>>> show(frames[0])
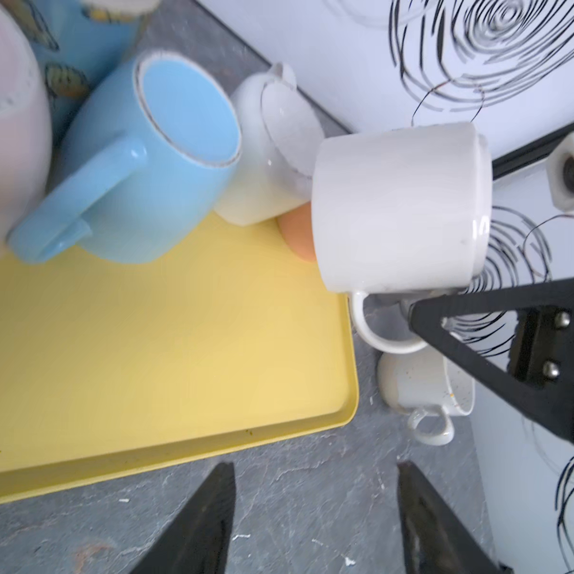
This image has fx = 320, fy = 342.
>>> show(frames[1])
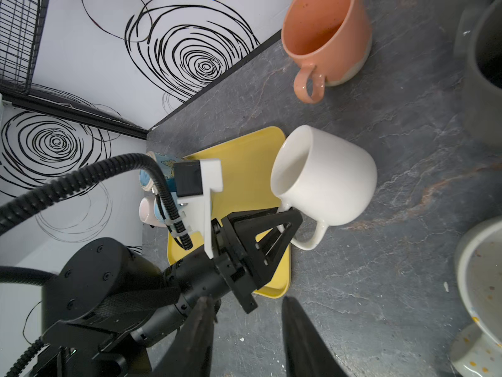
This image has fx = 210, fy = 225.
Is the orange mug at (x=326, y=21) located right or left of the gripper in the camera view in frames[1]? right
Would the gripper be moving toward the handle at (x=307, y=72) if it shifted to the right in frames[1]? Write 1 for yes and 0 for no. 1
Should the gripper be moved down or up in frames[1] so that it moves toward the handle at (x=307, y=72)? up
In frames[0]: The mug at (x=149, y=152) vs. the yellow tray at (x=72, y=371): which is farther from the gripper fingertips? yellow tray
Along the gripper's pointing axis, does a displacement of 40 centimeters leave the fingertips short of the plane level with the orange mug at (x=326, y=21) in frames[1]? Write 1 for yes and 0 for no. 0
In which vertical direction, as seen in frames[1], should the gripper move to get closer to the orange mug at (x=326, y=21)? up
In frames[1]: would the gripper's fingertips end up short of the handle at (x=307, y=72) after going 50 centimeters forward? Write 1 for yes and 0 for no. 0
